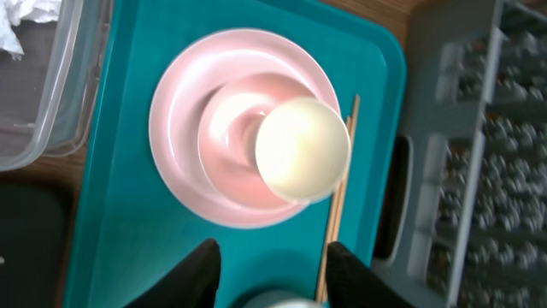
Judging by the image, which way, down or up, should the teal tray at [139, 231] go to reach the pink bowl at [245, 99]? up
With the pink plate at [236, 54] as the reference, is the teal tray at [139, 231] to its left or right in the image? left
Which direction, right or left, takes the gripper closer to the pink bowl at [245, 99]? left
If the gripper travels 400 mm the way it's pointing, do its fingertips stop short of the point level with the pink plate at [236, 54]? Reply YES or NO. NO
